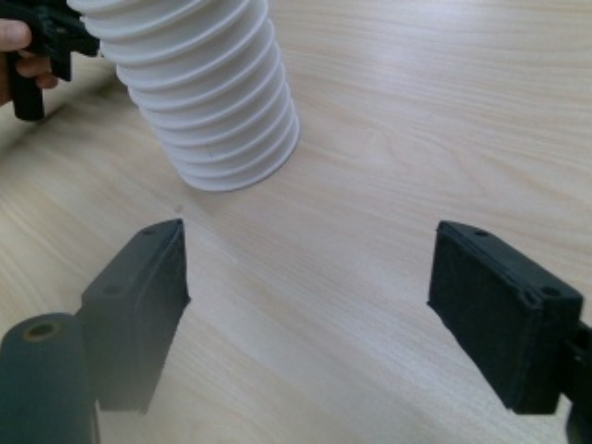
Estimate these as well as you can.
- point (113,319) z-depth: 0.066 metres
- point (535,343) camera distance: 0.073 metres
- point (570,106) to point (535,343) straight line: 0.204 metres
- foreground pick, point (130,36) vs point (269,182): point (130,36)
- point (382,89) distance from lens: 0.270 metres
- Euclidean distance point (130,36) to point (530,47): 0.241 metres
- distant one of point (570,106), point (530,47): point (530,47)
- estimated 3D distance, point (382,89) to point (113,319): 0.245 metres
